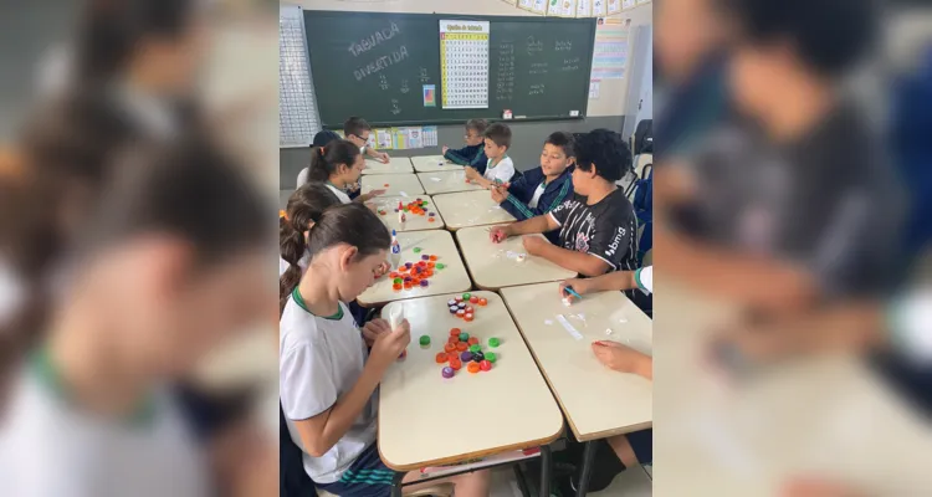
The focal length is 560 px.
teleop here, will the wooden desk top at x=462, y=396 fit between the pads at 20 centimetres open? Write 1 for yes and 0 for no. 0
